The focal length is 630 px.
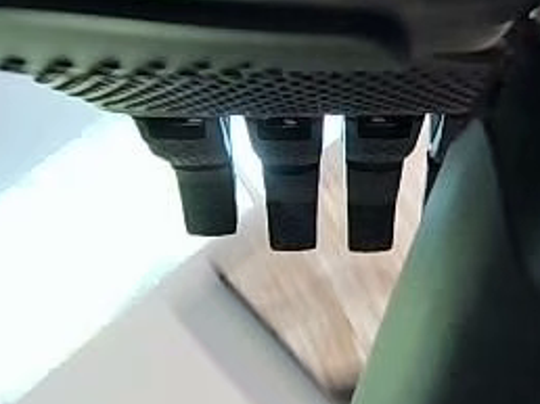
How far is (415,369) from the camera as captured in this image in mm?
74

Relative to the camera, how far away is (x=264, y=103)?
9.8 centimetres

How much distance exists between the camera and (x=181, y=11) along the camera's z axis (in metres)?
0.062

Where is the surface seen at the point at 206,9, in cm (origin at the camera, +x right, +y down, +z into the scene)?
(-0.6, -1.9, 6.2)

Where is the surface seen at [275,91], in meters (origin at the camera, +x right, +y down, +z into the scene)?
(0.001, -0.016, 0.091)

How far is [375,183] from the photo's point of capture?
0.501 feet

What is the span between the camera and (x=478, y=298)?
65 mm

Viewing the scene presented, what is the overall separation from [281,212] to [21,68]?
0.319ft

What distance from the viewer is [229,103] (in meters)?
0.099

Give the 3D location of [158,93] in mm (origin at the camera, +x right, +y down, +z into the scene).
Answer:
(-16, -16, 94)

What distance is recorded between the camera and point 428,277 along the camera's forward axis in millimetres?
74

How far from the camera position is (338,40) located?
65 mm

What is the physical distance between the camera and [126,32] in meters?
0.067
